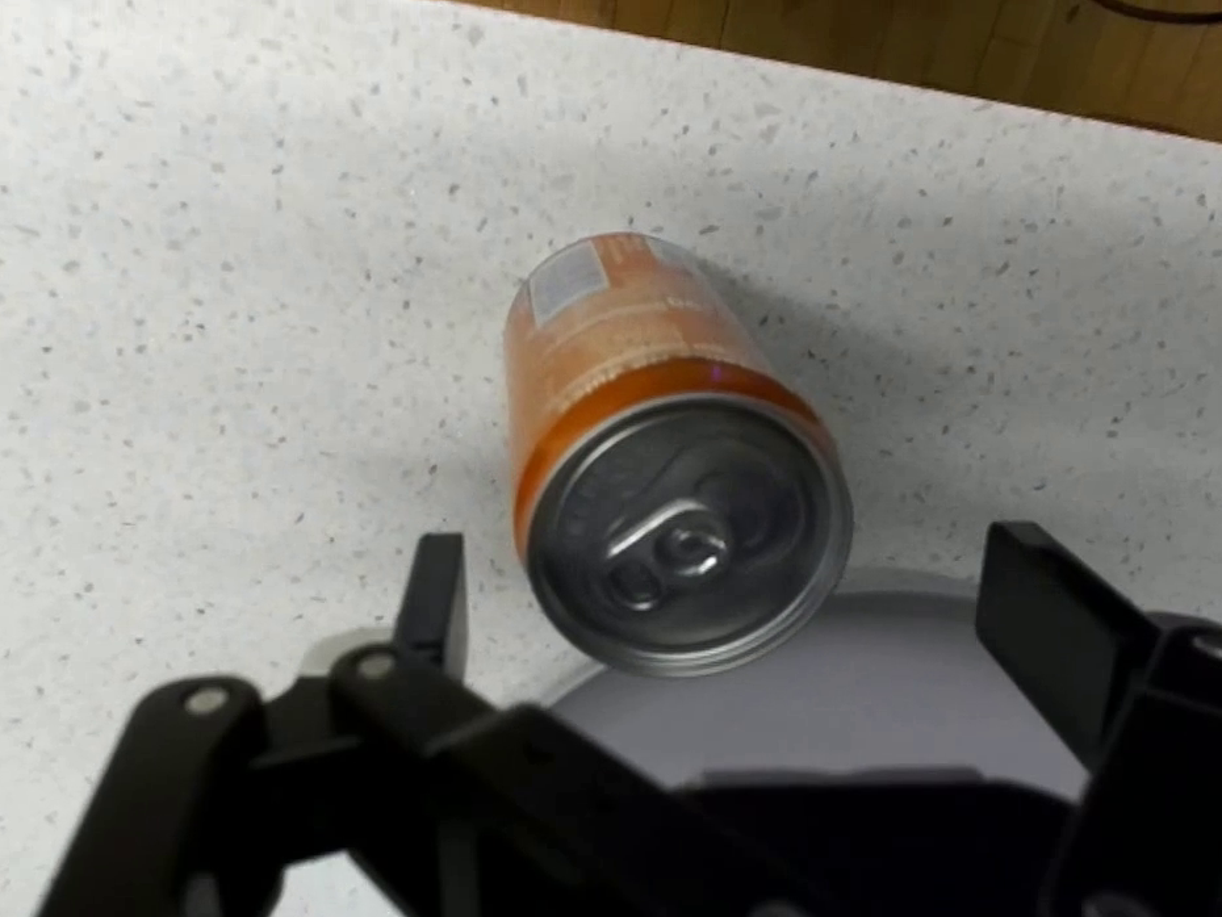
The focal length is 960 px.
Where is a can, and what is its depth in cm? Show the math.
Pixel: (683, 497)
Edges: (523, 562), (769, 367)
Apparent span = √((769 − 523)² + (562 − 367)²) = 314 px
Physical span ≈ 5.1 cm
Depth = focal length × physical span / apparent span = 960 × 5.1 / 314 = 15.6 cm
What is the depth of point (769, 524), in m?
0.158
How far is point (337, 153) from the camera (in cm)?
22.6
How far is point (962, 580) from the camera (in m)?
0.281
